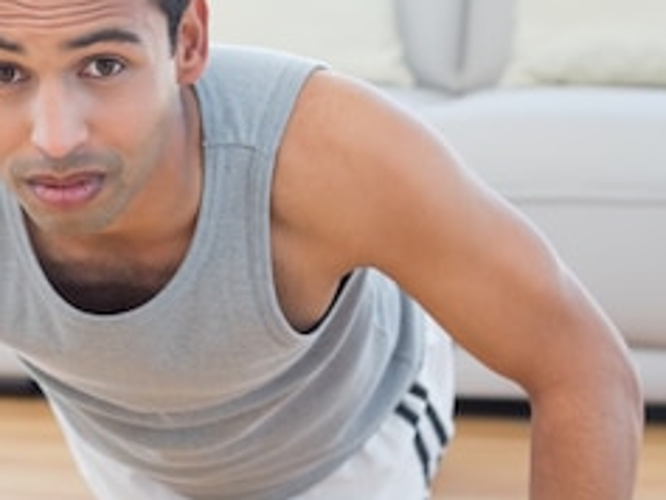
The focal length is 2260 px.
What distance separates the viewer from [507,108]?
3.73 m

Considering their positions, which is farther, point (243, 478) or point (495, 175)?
point (495, 175)

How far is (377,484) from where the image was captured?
2561mm

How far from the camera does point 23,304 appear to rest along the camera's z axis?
6.63 feet

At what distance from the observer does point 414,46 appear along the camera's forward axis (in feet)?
14.3

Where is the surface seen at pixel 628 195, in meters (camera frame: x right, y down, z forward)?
(0.46, -0.09, 3.62)

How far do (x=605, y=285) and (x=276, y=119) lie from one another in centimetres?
174

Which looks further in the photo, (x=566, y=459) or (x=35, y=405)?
(x=35, y=405)

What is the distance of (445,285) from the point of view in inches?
75.8

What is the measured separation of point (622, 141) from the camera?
3.65 metres

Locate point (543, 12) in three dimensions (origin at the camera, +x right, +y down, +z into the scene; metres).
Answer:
(0.39, -0.44, 4.22)

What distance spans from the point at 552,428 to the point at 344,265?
0.23m

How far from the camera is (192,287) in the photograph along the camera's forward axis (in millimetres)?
1984

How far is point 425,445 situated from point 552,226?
43.1 inches

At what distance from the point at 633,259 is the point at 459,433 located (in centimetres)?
39

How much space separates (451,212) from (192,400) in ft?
1.32

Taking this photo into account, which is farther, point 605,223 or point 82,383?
point 605,223

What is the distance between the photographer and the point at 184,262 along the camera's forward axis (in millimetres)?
1973

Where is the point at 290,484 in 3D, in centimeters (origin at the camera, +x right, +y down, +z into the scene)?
(-5, 26, 252)

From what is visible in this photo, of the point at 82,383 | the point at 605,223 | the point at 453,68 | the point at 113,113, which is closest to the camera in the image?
the point at 113,113

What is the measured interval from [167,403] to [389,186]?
15.7 inches

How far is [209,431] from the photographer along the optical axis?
2.29 m

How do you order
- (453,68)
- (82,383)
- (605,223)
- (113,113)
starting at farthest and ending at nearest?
(453,68)
(605,223)
(82,383)
(113,113)
